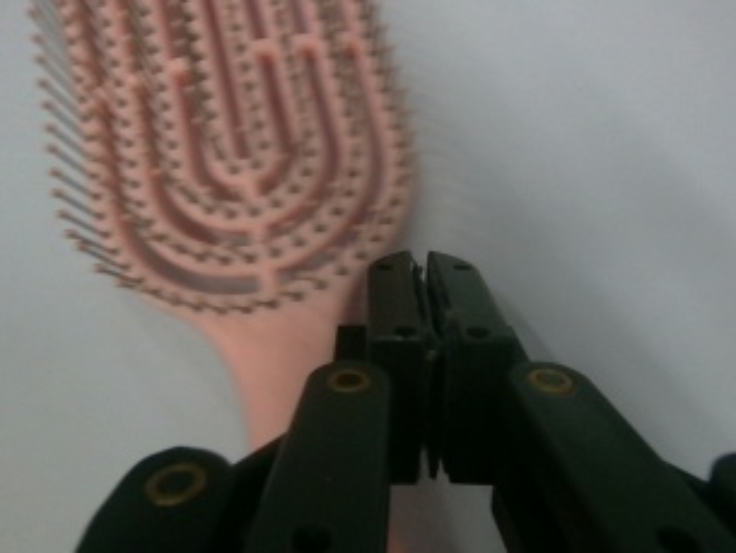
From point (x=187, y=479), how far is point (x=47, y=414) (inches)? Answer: 3.3 in
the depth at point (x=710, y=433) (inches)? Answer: 4.8 in
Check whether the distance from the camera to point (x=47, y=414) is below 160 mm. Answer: yes
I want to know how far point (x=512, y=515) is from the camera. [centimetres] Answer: 6.8 cm
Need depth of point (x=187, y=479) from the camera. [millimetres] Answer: 55 mm
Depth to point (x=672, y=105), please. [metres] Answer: 0.134 m
